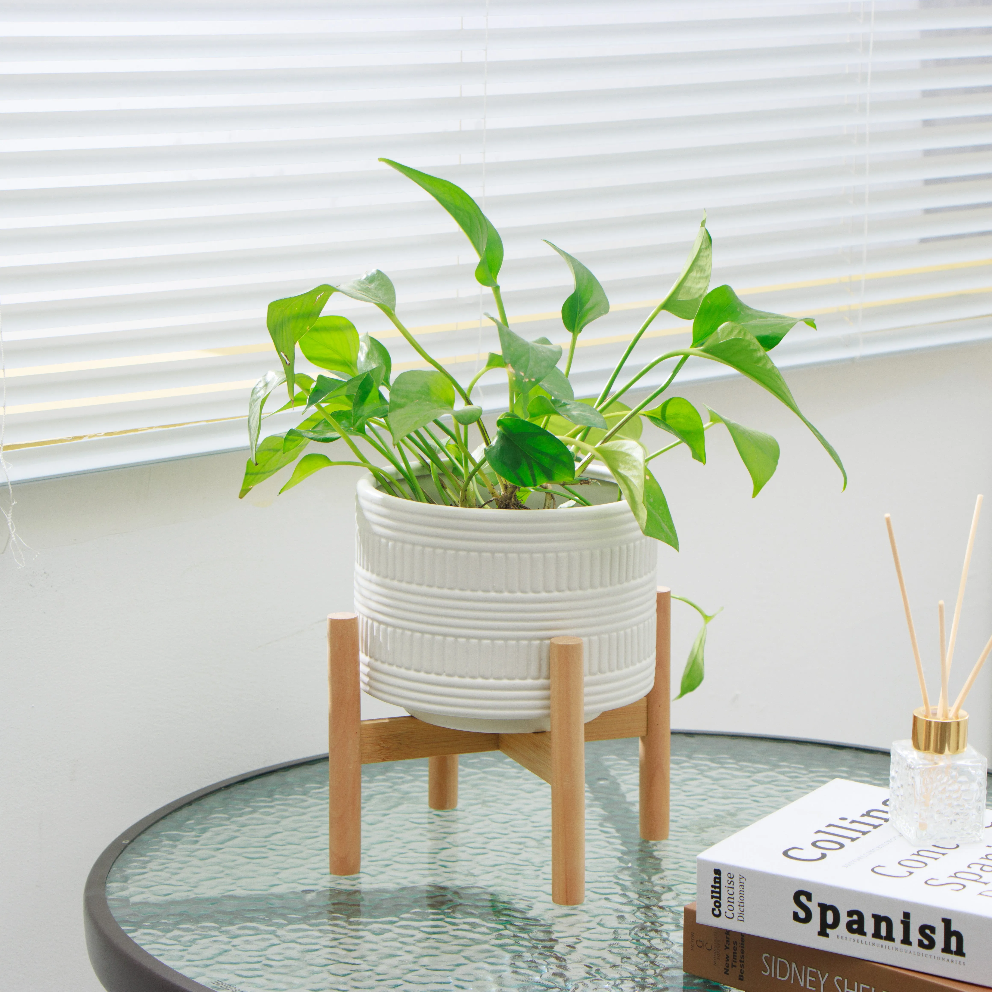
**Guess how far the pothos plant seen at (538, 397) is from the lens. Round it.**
Approximately 114 centimetres

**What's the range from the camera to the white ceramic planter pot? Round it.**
Approximately 116 centimetres

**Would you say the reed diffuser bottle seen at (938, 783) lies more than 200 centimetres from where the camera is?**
No

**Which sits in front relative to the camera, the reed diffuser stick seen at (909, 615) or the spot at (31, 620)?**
The reed diffuser stick seen at (909, 615)

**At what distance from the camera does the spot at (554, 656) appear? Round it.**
Approximately 116 centimetres

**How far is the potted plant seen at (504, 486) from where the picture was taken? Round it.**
Approximately 121 centimetres

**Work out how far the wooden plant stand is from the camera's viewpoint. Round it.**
Approximately 123 centimetres

